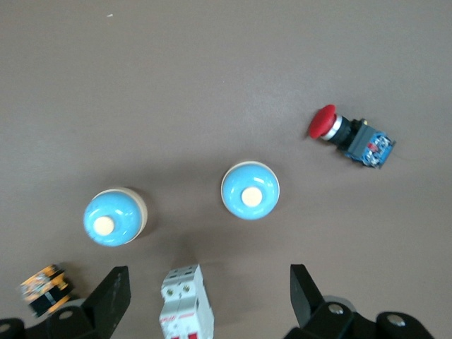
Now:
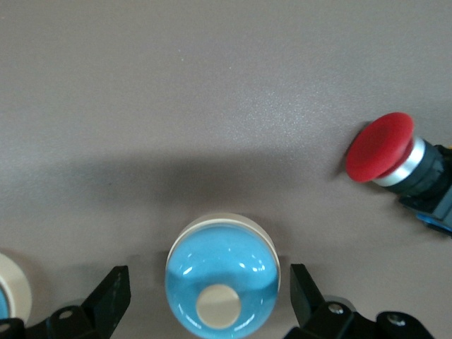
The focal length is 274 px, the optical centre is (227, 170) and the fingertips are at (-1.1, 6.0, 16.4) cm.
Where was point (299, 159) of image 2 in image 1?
[286, 130]
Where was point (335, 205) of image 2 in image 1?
[306, 153]
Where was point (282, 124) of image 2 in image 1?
[276, 112]
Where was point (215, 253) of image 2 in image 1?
[246, 176]
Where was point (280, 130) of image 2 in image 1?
[275, 115]
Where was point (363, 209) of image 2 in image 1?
[320, 154]
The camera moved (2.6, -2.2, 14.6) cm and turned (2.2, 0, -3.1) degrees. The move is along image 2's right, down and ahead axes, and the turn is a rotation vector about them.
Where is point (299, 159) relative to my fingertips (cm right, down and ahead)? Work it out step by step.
Same point in image 1: (286, 130)
Lens distortion: small
Without the rotation = (286, 130) rotated by (-2.2, 0, 3.1) degrees = (288, 144)
Parallax in y = 144 − 159 = -15 px
Pixels from centre = 144 − 170 = -26 px
Depth = (focal length × move down − pixels from centre × move ahead) / parallax = (274 × (-2.2) − (-26) × 14.6) / (-15) = (-602.8 − (-379.6)) / (-15) = -223.2 / (-15) = 14.9 cm
Right of the camera = (x − centre x) × depth / focal length = (299 − 227) × 14.9 / 274 = 3.9 cm
Down from the camera = (y − centre y) × depth / focal length = (159 − 170) × 14.9 / 274 = -0.6 cm
From the fingertips = (right, down, depth) − fingertips = (3.9, -0.6, 14.9) − (-1.1, 6.0, 16.4) = (5.0, -6.6, -1.5) cm
If I closed now, would that point be between the fingertips? no
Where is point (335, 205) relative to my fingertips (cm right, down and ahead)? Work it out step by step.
Same point in image 1: (306, 153)
Lens distortion: small
Without the rotation = (306, 153) rotated by (-2.2, 0, 3.1) degrees = (306, 168)
Parallax in y = 168 − 205 = -37 px
Pixels from centre = 168 − 170 = -2 px
Depth = (focal length × move down − pixels from centre × move ahead) / parallax = (274 × (-2.2) − (-2) × 14.6) / (-37) = (-602.8 − (-29.2)) / (-37) = -573.6 / (-37) = 15.5 cm
Right of the camera = (x − centre x) × depth / focal length = (335 − 227) × 15.5 / 274 = 6.1 cm
Down from the camera = (y − centre y) × depth / focal length = (205 − 170) × 15.5 / 274 = 2.0 cm
From the fingertips = (right, down, depth) − fingertips = (6.1, 2.0, 15.5) − (-1.1, 6.0, 16.4) = (7.2, -4.0, -0.9) cm
If I closed now, would that point be between the fingertips? no
